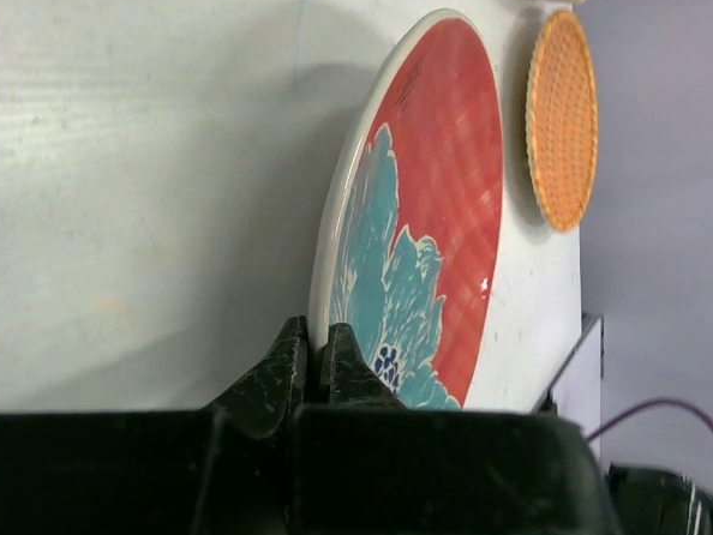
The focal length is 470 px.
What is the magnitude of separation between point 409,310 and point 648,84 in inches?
16.99

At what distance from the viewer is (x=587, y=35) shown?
50.5 cm

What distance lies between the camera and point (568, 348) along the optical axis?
0.520 metres

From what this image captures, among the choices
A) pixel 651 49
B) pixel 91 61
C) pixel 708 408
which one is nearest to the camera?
pixel 91 61

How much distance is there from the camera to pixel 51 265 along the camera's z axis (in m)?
0.125

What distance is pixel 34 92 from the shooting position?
0.120m

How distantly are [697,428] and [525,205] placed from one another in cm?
42.3

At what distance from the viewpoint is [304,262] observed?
201 millimetres

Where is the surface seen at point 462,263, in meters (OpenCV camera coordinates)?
(0.061, -0.002, 0.272)

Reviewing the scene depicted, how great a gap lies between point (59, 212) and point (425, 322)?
0.569 ft

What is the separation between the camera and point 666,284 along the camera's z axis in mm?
547

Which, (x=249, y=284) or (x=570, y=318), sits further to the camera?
(x=570, y=318)

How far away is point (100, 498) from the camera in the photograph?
3.0 centimetres

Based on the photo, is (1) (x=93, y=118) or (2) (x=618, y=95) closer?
(1) (x=93, y=118)

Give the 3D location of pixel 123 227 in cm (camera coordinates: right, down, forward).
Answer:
(-7.1, -1.2, 14.0)

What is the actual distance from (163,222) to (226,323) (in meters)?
0.043

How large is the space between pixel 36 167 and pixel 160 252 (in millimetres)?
42

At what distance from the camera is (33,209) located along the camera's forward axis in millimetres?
121

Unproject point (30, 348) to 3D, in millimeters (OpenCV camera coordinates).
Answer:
(-88, 22, 122)

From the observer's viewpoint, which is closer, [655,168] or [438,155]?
[438,155]

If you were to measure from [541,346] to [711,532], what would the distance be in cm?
17.9

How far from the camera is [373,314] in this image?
19.2cm

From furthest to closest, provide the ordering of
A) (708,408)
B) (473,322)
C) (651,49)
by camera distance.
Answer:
(708,408)
(651,49)
(473,322)
